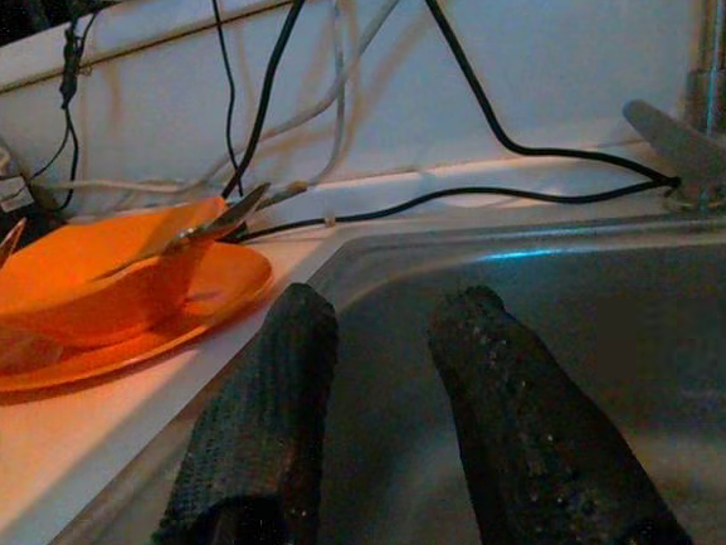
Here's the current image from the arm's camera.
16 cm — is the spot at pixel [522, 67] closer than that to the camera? no
